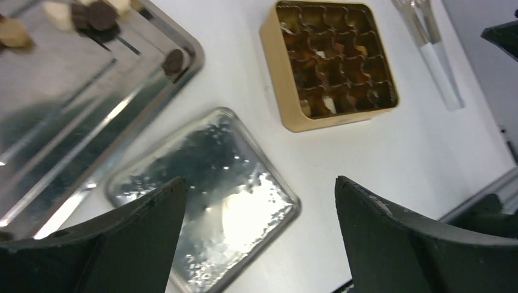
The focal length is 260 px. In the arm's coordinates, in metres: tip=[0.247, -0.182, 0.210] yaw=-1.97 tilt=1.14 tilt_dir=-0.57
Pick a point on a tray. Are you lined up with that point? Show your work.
Tray: at (243, 204)
Going straight down, the gripper lands at: (204, 196)
Offset right in the image ~ 0.051 m
Offset up in the image ~ -0.010 m
Image right, in the arm's axes = (cos(yaw), sin(yaw)) = (cos(-1.97), sin(-1.97)) = (-0.389, -0.921)
Image up, in the arm's axes = (-sin(yaw), cos(yaw)) = (0.921, -0.389)
Move = offset right * image right + offset up * image up = 0.051 * (-0.389, -0.921) + (-0.010) * (0.921, -0.389) = (-0.029, -0.043) m
Goal = tip + move = (0.247, -0.182) + (-0.029, -0.043) = (0.218, -0.225) m
Distance to move = sqrt((-0.029)**2 + (-0.043)**2) = 0.052 m
Lined up (within 0.02 m)? 0.052 >= 0.02, so no
